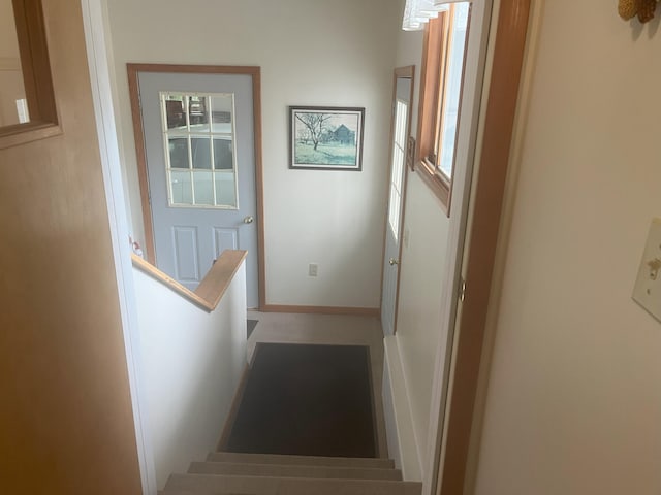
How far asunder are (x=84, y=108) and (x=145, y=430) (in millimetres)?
943

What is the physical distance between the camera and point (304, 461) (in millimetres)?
2398

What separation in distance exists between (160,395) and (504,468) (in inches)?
44.7

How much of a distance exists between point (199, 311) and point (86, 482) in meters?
1.11

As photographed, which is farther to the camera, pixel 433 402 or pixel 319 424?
pixel 319 424

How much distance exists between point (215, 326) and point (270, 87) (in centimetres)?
193

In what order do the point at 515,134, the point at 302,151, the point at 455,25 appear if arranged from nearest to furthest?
the point at 515,134, the point at 455,25, the point at 302,151

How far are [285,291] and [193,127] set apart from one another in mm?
1497

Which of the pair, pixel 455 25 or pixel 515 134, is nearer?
pixel 515 134

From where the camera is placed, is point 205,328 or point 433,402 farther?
point 205,328

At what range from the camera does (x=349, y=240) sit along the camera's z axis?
3920 millimetres

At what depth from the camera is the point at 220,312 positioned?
254cm

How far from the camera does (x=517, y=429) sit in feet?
3.41

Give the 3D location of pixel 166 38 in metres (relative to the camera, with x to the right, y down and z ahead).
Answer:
(-1.17, -1.49, 3.47)

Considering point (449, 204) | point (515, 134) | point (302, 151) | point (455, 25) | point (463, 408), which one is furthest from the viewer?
point (302, 151)

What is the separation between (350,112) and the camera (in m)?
3.59

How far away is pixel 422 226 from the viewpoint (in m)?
2.12

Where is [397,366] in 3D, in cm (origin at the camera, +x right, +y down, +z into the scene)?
(36, 64, 260)

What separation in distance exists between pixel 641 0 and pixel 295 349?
3.32 m

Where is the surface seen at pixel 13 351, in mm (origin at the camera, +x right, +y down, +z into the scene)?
(-519, 170, 798)

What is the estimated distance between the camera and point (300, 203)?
151 inches

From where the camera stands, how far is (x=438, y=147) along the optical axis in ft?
6.99

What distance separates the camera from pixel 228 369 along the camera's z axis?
2816 millimetres
